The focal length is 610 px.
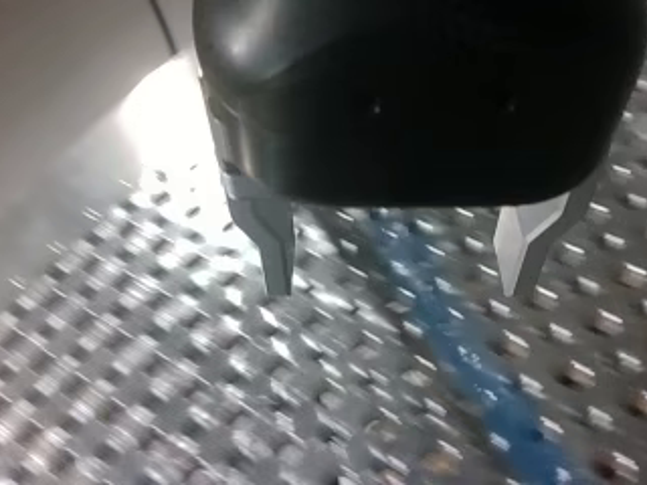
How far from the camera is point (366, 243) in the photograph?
22.4 cm

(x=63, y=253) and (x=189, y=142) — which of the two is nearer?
(x=63, y=253)

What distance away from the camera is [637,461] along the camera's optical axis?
0.156 meters

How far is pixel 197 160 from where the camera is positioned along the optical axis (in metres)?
0.278

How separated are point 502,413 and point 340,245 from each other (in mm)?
85

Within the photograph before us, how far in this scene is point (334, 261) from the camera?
223 mm

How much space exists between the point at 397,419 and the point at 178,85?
8.46 inches

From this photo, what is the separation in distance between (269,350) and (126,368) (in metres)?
0.052

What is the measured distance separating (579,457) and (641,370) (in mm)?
32

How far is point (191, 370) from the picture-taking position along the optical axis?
0.208 meters

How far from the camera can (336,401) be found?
18.8cm

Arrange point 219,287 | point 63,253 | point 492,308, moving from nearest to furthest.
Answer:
1. point 492,308
2. point 219,287
3. point 63,253

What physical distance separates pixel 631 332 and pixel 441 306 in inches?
2.25

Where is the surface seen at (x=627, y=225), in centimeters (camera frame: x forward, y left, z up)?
(20.1, -10.1, 0.6)

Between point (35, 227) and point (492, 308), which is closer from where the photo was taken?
point (492, 308)

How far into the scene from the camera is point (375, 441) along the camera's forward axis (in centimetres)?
17.7

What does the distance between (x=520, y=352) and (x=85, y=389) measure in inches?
5.72

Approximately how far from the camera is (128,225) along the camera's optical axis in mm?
262

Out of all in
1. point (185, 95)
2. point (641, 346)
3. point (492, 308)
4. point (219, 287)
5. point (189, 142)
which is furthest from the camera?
point (185, 95)

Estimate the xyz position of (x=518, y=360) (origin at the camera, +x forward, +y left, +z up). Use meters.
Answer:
(0.181, -0.059, -0.036)

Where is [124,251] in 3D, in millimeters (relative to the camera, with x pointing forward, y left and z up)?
(252, 80, -4)

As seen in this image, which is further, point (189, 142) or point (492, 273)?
point (189, 142)

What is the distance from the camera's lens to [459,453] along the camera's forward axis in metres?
0.169
